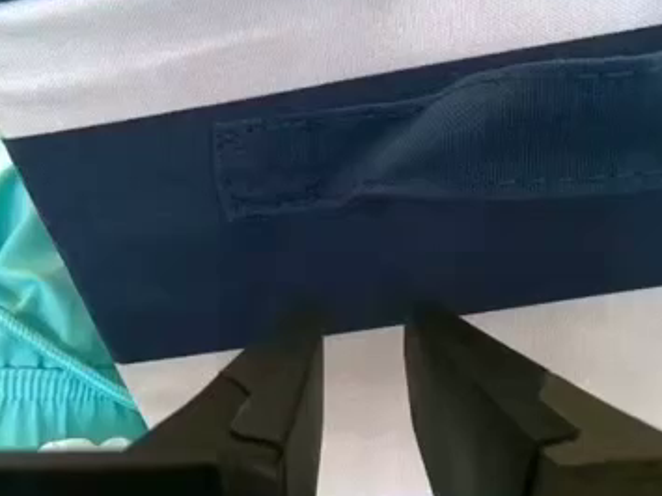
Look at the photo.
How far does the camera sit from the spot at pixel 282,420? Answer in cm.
6.5 centimetres
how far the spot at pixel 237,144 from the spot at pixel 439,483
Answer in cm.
6.2 centimetres
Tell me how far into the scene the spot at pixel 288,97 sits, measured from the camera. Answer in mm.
99 millimetres
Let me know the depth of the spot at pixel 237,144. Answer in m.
0.102 metres
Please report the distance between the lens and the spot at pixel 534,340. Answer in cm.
12.4 centimetres
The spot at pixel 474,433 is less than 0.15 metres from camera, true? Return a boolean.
true
